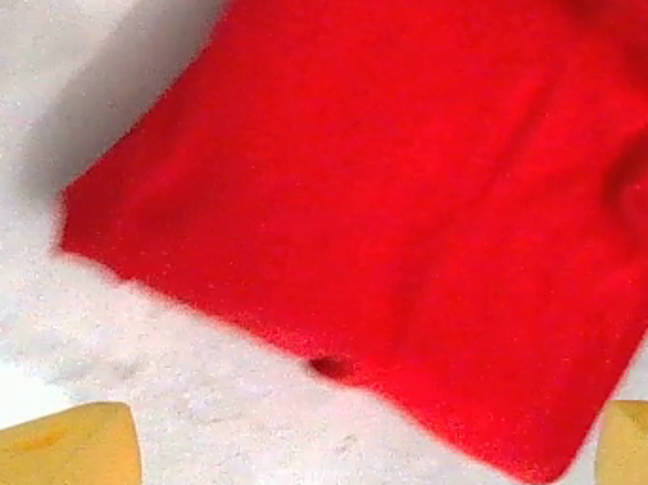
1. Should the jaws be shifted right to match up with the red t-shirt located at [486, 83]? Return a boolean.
True
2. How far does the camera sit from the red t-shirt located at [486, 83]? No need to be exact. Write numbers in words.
Twenty centimetres
